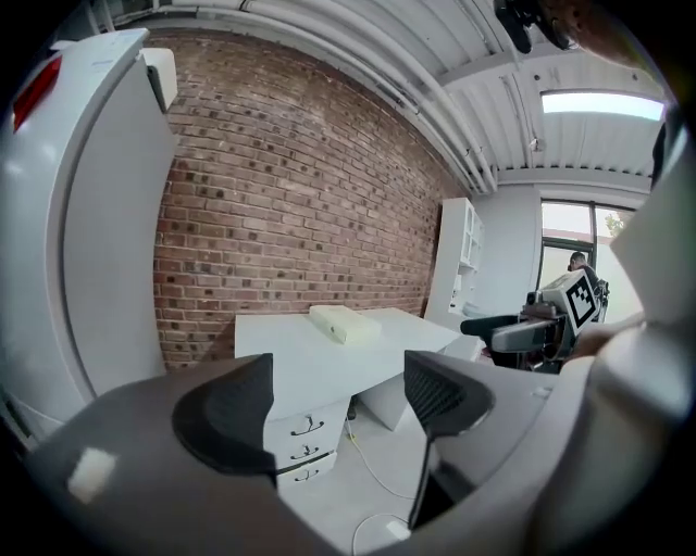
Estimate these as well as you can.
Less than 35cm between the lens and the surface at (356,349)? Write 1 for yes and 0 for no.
0
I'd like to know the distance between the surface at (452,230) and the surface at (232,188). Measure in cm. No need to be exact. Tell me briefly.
Just about 190cm.
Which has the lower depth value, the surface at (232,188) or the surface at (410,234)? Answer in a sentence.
The surface at (232,188) sits closer.
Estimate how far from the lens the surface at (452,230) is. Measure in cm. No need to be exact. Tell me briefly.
Estimated at 153cm.
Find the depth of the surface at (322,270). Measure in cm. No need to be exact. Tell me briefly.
98cm.
